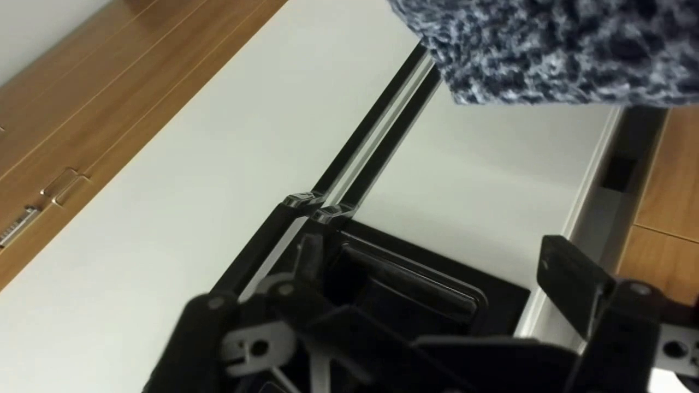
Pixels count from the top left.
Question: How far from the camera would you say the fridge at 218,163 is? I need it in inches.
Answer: 29.7 inches

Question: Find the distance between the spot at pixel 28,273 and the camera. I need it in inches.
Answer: 27.5 inches

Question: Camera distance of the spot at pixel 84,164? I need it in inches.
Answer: 48.0 inches

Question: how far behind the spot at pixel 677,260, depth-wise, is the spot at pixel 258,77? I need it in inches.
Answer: 11.4 inches

